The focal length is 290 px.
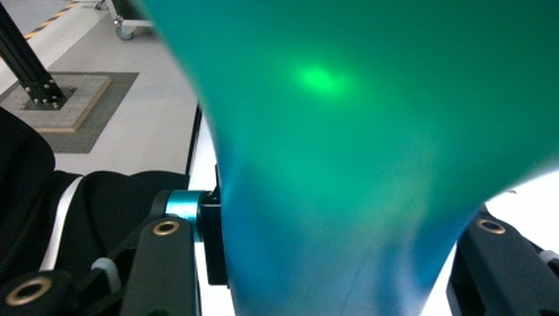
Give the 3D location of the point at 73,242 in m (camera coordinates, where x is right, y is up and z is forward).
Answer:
(-0.204, -0.084, 0.282)

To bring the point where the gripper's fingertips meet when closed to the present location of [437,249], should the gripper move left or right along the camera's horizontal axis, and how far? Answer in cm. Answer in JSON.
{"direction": "right", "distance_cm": 2.6}

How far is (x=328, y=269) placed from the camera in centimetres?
6.4

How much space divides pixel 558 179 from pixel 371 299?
26.5 centimetres

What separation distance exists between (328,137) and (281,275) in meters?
0.038

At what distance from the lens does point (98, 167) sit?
1.209 m

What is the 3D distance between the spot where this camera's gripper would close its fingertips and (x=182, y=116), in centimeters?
144.4

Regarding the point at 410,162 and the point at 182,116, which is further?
the point at 182,116

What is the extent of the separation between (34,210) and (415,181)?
335 mm

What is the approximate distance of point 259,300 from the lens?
7.7 centimetres

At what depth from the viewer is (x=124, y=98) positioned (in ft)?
5.106

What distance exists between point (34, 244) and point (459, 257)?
1.084 feet

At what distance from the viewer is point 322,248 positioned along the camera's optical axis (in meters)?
0.061

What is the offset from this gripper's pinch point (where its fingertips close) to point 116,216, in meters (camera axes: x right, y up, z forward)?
(-0.184, -0.055, 0.196)

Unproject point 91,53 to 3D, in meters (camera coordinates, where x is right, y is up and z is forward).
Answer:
(-1.245, 0.702, 1.892)

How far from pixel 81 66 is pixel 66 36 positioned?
0.494 m

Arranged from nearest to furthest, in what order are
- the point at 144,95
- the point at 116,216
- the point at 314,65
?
the point at 314,65
the point at 116,216
the point at 144,95

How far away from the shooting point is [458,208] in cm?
5.6

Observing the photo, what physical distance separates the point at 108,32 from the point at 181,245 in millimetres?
2573

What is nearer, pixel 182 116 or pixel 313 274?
pixel 313 274

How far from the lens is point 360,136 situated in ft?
0.158

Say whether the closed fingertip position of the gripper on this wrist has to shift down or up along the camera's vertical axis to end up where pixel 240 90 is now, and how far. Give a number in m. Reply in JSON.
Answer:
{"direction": "up", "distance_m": 0.020}

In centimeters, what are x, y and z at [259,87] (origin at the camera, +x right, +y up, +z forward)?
(-0.3, 1.2, 4.9)

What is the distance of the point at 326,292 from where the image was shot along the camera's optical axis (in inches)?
2.72

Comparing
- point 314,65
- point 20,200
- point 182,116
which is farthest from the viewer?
point 182,116

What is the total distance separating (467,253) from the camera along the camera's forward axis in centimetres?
6.5

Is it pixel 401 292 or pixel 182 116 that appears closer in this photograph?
pixel 401 292
